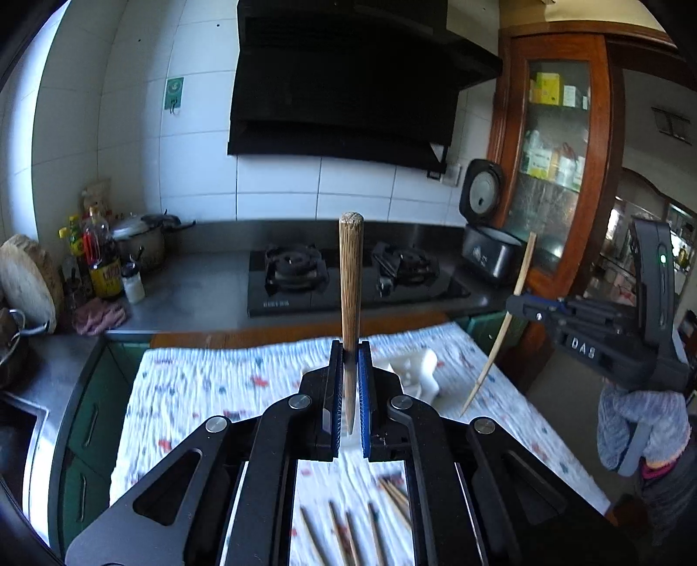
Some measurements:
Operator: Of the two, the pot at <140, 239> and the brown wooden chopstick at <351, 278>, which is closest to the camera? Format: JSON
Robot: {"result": "brown wooden chopstick"}
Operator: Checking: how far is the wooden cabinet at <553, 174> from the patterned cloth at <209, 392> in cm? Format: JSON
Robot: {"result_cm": 144.4}
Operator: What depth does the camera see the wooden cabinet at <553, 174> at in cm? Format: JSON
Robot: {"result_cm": 88.8}
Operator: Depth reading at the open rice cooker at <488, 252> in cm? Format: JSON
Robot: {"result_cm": 98.5}
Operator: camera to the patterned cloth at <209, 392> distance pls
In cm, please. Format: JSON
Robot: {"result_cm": 41.7}
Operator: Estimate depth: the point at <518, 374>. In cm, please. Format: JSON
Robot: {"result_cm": 107.9}
